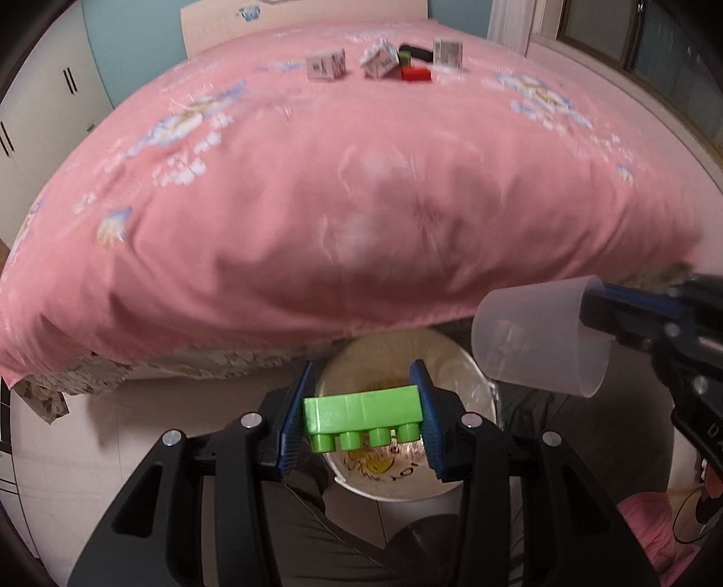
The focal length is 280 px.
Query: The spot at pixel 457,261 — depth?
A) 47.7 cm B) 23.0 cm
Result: B
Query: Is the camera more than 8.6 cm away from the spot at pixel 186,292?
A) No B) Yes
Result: B
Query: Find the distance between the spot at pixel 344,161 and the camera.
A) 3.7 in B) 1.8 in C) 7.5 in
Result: C
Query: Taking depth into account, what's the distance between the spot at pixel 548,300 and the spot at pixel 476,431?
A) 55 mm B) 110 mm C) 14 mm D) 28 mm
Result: A
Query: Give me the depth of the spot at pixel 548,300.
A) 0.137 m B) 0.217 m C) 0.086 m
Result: C
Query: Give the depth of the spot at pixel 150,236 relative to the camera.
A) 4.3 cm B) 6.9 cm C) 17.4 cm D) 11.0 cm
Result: C
